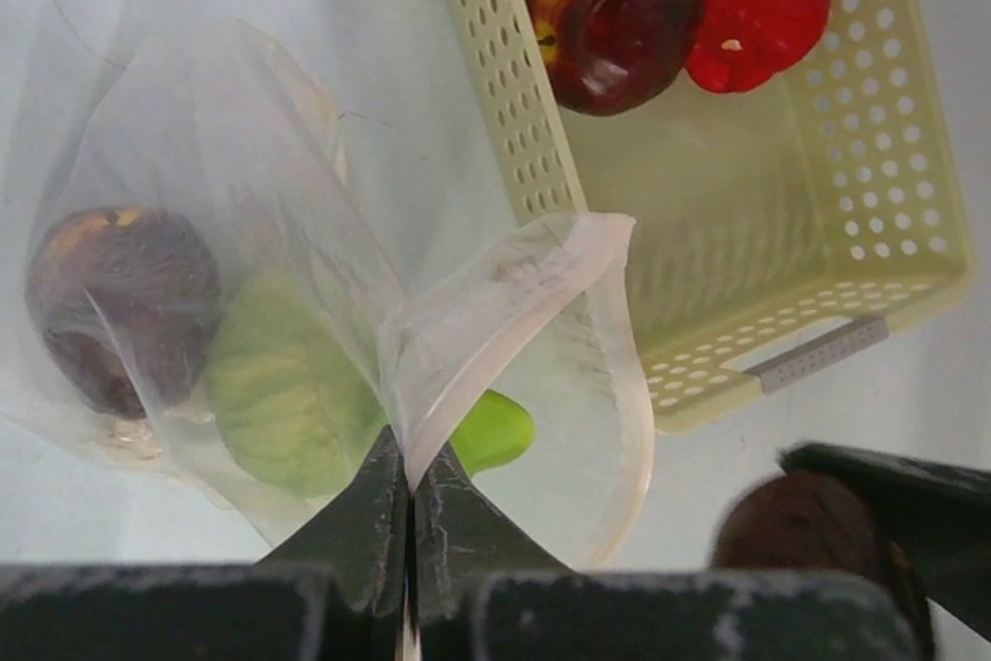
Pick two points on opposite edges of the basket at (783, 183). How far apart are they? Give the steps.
Actual size ≈ 21.6 cm
Edges: (514, 205), (931, 73)
Size in the image = sqrt((931 - 514)^2 + (205 - 73)^2) = 437 px
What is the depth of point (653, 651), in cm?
3.2
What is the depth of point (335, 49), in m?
0.348
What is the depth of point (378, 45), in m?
0.355
